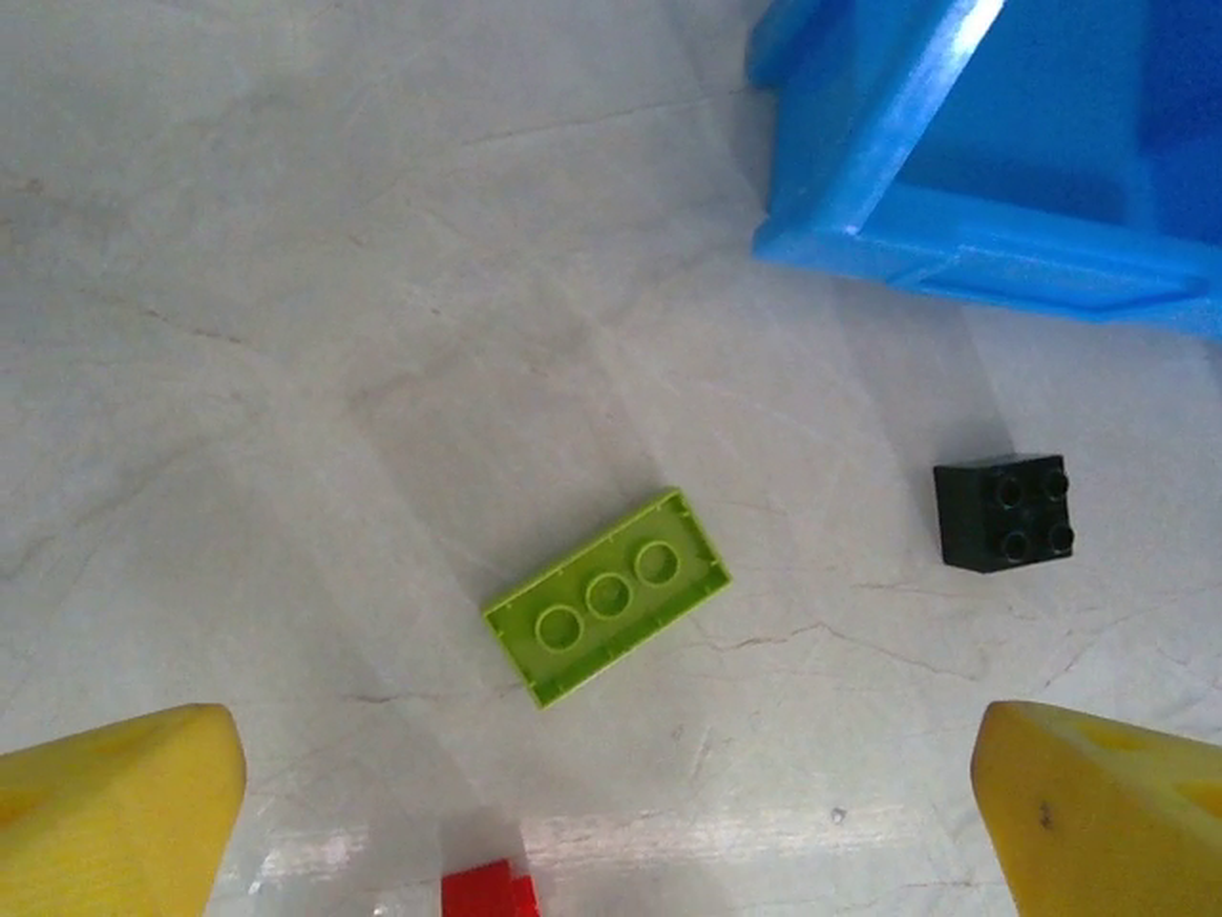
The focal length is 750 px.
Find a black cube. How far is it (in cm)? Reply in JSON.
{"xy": [1003, 512], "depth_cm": 22.1}
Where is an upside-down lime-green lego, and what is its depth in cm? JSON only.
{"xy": [608, 595], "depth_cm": 20.6}
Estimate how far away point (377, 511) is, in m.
0.202
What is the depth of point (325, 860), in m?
0.201
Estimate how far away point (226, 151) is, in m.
0.193
